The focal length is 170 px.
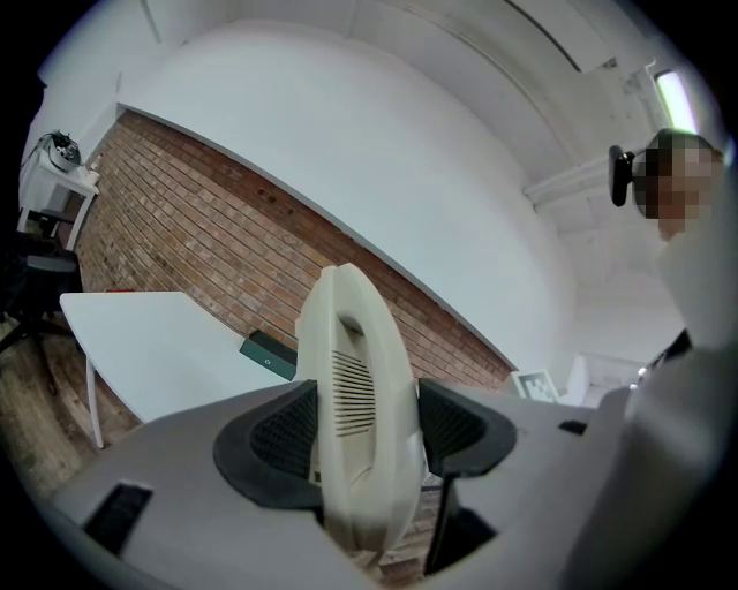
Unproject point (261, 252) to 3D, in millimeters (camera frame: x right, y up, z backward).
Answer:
(-515, 206, -747)

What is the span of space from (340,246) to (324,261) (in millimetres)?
113

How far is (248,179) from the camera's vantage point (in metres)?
0.71

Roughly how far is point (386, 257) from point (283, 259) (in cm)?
49.4

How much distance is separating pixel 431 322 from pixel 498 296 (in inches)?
18.04

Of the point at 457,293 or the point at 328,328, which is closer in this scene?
the point at 328,328

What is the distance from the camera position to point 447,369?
3.507ft

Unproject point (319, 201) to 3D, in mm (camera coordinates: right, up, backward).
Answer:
(-208, 405, -676)

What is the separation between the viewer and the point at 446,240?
0.82 metres

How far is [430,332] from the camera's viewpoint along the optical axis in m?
1.02

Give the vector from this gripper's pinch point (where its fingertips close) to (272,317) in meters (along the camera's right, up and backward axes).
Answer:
(-0.465, -0.050, -0.655)

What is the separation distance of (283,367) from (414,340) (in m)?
0.71

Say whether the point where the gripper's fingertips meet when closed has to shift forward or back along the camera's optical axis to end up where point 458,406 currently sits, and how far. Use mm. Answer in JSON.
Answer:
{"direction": "back", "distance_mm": 54}

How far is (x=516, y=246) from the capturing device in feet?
3.12

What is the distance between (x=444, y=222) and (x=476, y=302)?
0.48 meters

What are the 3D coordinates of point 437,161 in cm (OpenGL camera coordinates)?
(38.4, 75.1, -79.7)

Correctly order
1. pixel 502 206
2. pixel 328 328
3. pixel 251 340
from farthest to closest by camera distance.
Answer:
1. pixel 502 206
2. pixel 251 340
3. pixel 328 328

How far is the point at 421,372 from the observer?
1006 millimetres

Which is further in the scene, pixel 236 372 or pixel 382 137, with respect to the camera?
pixel 382 137

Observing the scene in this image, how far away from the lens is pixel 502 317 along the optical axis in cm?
96.6

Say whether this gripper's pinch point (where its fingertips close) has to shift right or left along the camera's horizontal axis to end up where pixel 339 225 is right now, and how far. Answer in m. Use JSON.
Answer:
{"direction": "left", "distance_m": 0.141}

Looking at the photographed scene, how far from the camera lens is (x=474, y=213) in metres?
0.86

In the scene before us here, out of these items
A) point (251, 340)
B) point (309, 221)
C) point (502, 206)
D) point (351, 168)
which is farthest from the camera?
point (502, 206)

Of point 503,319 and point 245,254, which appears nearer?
point 245,254

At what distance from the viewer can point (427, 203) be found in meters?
0.79

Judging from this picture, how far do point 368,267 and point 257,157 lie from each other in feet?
2.52

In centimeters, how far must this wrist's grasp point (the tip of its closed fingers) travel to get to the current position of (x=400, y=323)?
86.8
